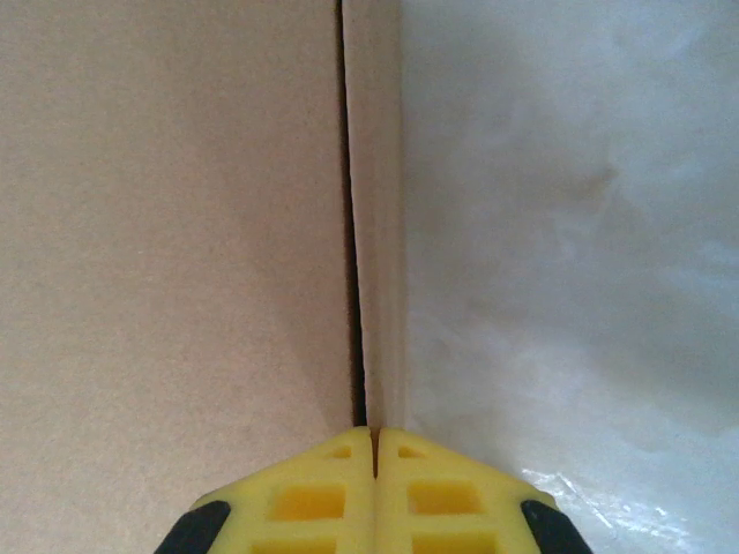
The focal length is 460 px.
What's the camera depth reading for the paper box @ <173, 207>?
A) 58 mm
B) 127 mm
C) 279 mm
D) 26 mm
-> B) 127 mm
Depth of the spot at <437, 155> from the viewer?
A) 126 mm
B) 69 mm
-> A) 126 mm
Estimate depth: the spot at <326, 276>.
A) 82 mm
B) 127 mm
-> B) 127 mm
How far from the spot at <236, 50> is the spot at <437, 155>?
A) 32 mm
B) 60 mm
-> B) 60 mm
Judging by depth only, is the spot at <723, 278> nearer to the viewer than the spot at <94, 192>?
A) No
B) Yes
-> B) Yes
